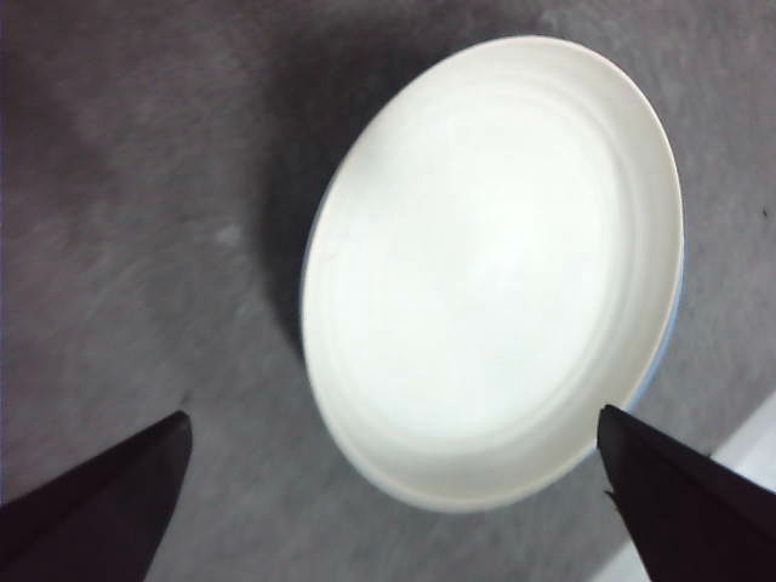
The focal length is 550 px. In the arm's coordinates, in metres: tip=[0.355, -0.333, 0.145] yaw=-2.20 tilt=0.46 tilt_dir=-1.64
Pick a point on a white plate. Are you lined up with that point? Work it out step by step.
White plate: at (494, 263)
Going straight down, the gripper lands at: (304, 342)
Gap right in the picture ≈ 0.094 m
Gap up in the picture ≈ 0.026 m
Picture right, in the arm's axes = (cos(yaw), sin(yaw)) = (cos(-2.20), sin(-2.20)) = (-0.589, -0.808)
Picture up, in the arm's axes = (-sin(yaw), cos(yaw)) = (0.808, -0.589)
Move = gap right · picture right + gap up · picture up = 0.094 · (-0.589, -0.808) + 0.026 · (0.808, -0.589) = (-0.034, -0.091) m
New position = tip + move = (0.355, -0.333) + (-0.034, -0.091) = (0.321, -0.424) m
Length of the move = √((-0.034)² + (-0.091)²) = 0.097 m
Lined up (within 0.02 m)? 0.097 ≥ 0.02, so no
